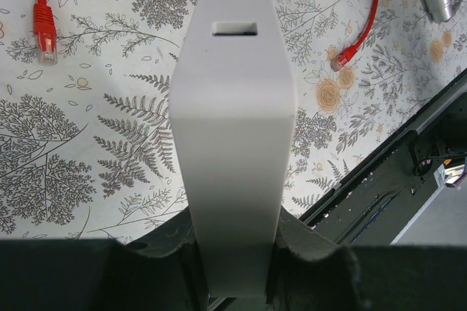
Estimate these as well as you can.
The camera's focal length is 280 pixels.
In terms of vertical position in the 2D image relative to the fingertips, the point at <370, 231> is further down.
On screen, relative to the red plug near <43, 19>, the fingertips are lower.
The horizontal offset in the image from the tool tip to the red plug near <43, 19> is 15.0 cm to the left.
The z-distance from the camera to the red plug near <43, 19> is 21.3 cm.
